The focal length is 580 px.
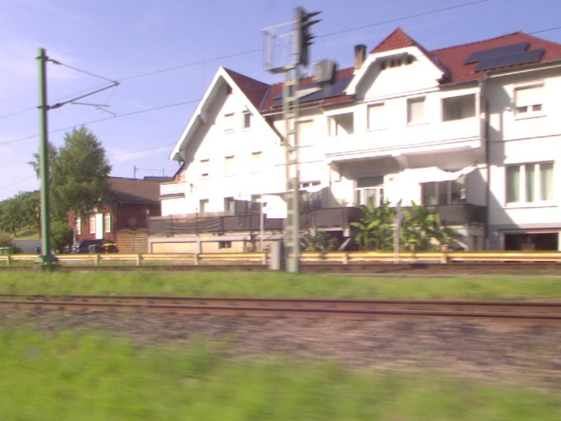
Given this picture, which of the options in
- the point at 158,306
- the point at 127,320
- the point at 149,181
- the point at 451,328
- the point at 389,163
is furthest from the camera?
the point at 149,181

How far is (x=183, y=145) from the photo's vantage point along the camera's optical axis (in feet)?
135

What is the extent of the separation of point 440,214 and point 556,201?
18.0 ft

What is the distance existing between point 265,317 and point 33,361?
3066mm

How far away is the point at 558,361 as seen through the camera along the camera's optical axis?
16.7 ft

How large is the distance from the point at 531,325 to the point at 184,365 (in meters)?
3.97

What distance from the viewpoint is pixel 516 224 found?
27.4 meters

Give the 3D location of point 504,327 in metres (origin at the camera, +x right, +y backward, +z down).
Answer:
(2.46, -6.08, 1.23)

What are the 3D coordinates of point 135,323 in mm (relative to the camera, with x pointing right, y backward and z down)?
(-2097, -8439, 1590)

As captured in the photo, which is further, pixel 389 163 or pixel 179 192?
pixel 179 192

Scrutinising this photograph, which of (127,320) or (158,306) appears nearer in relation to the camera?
(127,320)

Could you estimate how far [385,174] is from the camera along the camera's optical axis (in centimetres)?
3182

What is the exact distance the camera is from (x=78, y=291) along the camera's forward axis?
46.1ft

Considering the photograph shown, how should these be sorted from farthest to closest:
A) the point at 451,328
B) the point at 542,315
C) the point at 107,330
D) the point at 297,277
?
1. the point at 297,277
2. the point at 107,330
3. the point at 542,315
4. the point at 451,328

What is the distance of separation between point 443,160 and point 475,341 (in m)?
25.2

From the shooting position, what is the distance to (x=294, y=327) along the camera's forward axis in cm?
722

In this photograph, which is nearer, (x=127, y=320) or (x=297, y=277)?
(x=127, y=320)

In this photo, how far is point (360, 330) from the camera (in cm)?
682

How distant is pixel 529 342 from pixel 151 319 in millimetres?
5406

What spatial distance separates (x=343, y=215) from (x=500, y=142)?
28.0ft

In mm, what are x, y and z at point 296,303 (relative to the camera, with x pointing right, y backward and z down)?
(272, -9720, 1528)

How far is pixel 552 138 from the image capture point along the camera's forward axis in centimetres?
2673

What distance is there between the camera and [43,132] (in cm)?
2134
